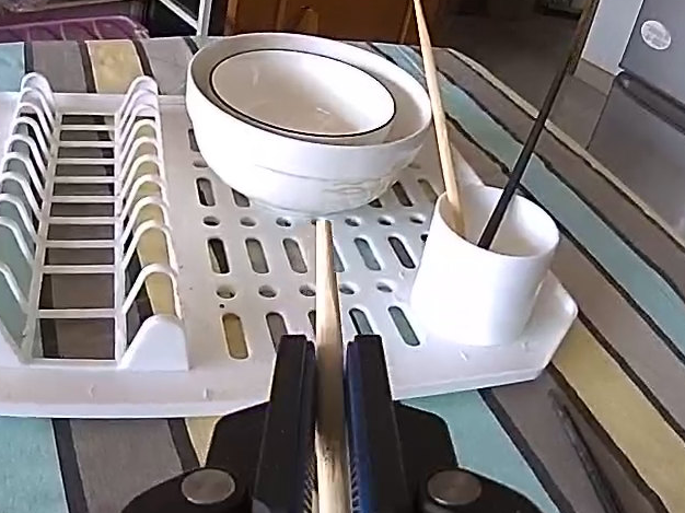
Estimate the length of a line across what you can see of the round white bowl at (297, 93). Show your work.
Real size ≈ 12.1 cm
Edges: (208, 77), (394, 110)
Size in the image = √((394 − 208)² + (110 − 77)²) = 189 px
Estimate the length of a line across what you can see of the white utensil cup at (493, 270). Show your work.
Real size ≈ 6.4 cm
Edges: (424, 249), (541, 285)
Size in the image = √((541 − 424)² + (285 − 249)²) = 122 px
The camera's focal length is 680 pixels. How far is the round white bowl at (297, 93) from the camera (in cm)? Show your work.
Distance from the camera = focal length × real size ÷ size in the image = 680 × 12.1 ÷ 189 = 43.5 cm
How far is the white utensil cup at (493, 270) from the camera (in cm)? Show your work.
Distance from the camera = focal length × real size ÷ size in the image = 680 × 6.4 ÷ 122 = 35.7 cm
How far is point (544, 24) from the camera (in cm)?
367.3
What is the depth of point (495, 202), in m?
0.37
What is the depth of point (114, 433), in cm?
26.8
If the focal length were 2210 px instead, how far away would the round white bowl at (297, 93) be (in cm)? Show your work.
Distance from the camera = focal length × real size ÷ size in the image = 2210 × 12.1 ÷ 189 = 141.5 cm
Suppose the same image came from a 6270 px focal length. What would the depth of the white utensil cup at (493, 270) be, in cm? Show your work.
Distance from the camera = focal length × real size ÷ size in the image = 6270 × 6.4 ÷ 122 = 328.9 cm
